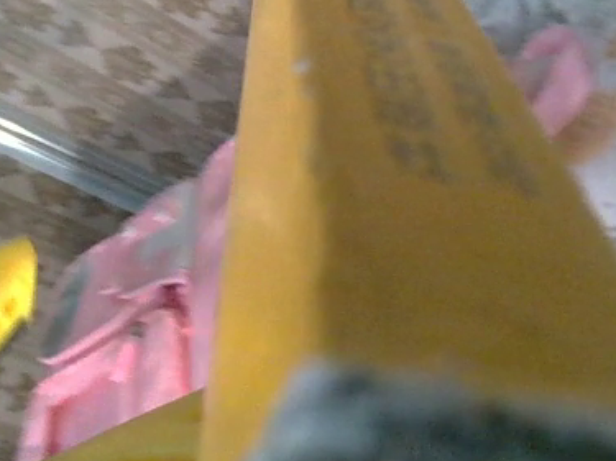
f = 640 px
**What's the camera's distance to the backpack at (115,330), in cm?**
45.8

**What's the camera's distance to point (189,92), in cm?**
80.7

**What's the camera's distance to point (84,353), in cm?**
47.5

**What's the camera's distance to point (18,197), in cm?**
87.3

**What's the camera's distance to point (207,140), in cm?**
88.3

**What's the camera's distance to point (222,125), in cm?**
85.3

